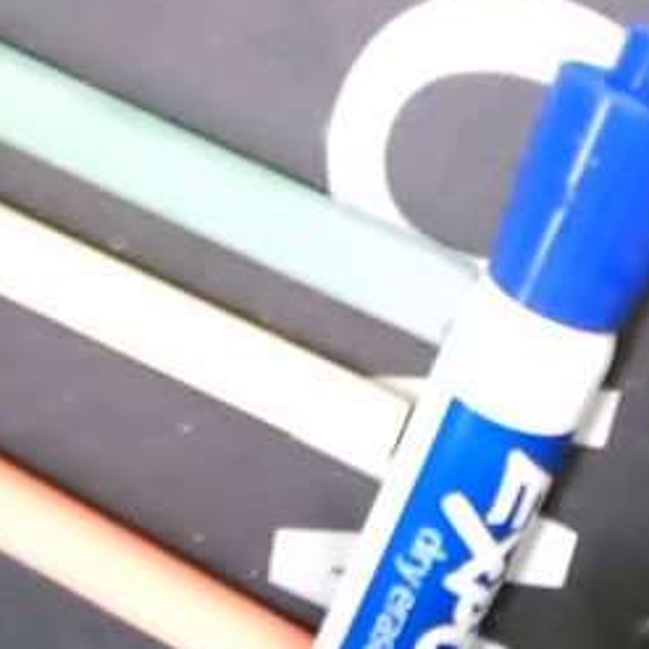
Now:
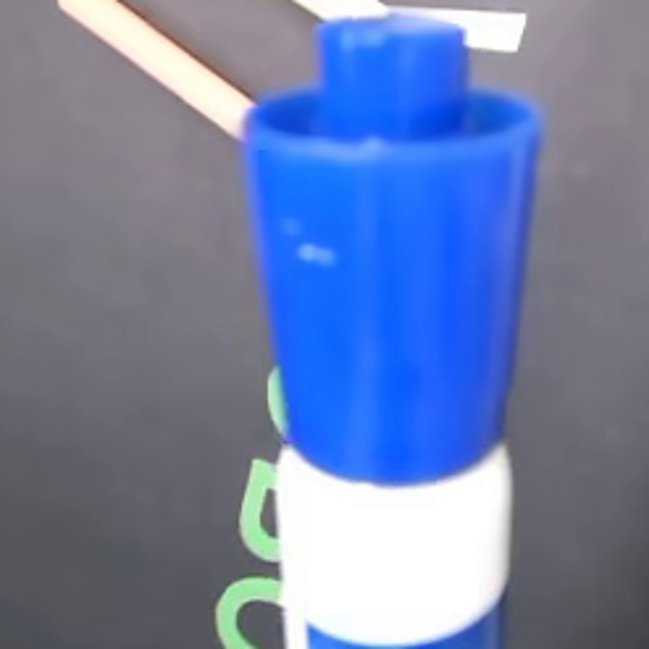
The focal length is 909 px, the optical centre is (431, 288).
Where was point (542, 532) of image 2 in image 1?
out of view
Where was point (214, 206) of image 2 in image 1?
out of view
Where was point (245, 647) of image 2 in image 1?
out of view
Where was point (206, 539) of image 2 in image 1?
out of view
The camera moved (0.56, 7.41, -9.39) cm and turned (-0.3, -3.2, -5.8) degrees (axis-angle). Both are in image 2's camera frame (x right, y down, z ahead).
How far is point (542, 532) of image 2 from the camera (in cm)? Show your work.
Match in image 1: out of view, so can't triangulate
Estimated depth ≈ 24.4 cm
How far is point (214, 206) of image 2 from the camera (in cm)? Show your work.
Match in image 1: out of view, so can't triangulate
Estimated depth ≈ 23.6 cm
